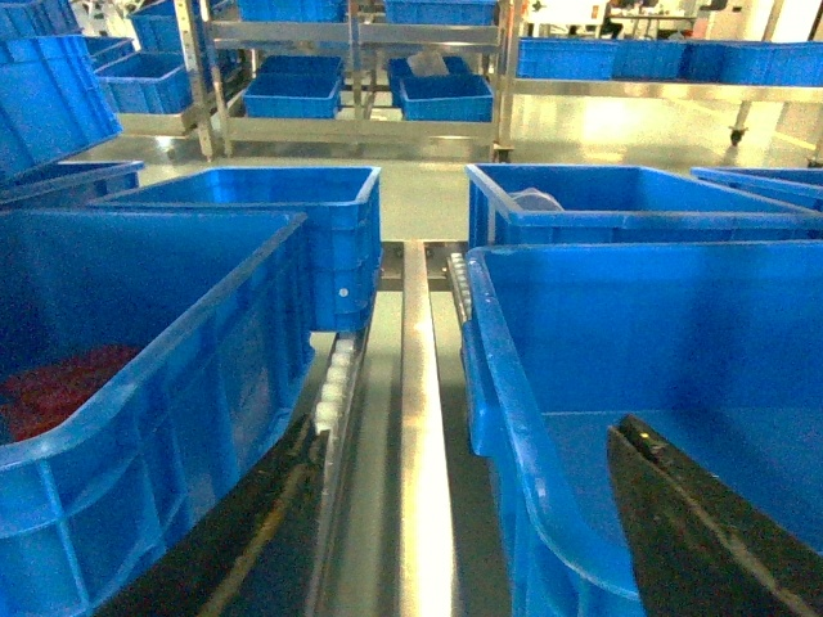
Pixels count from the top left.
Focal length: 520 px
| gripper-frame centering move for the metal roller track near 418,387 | 0.4 in left, 10.7 in down |
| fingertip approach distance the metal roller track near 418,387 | 14.1 in |
